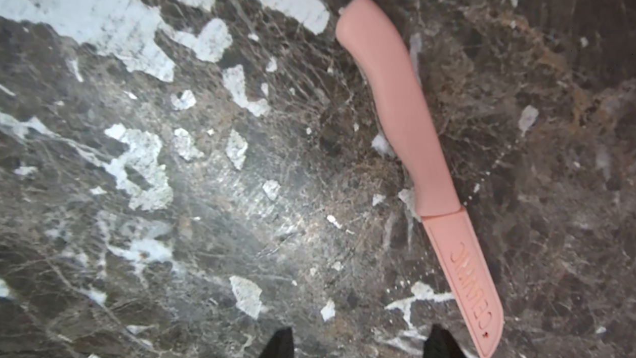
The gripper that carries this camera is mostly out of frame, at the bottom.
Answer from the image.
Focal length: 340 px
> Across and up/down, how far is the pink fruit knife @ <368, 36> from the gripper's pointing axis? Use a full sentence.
Move the gripper 2 mm to the right and 69 mm up.
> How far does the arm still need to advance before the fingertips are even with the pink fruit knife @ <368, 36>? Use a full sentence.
The approach-axis offset between the TCP and the pink fruit knife @ <368, 36> is 64 mm.
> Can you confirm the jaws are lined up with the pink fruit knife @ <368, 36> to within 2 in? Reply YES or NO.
NO
